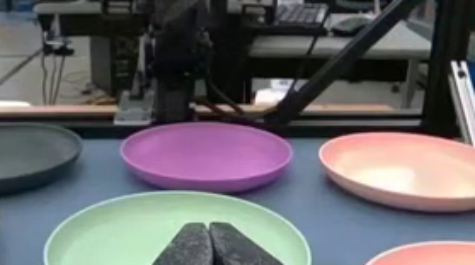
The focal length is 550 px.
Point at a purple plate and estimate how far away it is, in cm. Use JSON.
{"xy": [213, 157], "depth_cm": 65.4}
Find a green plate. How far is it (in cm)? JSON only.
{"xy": [104, 247], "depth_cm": 44.8}
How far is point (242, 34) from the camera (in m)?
1.064
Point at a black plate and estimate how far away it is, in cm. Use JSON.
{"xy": [2, 158], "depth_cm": 64.7}
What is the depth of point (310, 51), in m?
1.023
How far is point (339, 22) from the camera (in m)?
1.194
